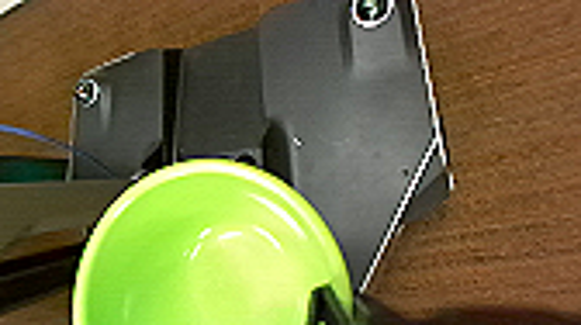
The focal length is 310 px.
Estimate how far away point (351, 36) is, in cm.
43.8
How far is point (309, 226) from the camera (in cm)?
13.5
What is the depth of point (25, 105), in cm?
93.9
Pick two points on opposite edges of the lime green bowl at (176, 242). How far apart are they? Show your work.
True span: about 11.3 cm
Opposite edges: (88, 242), (337, 242)
Span in the image = 337 - 88 = 249 px
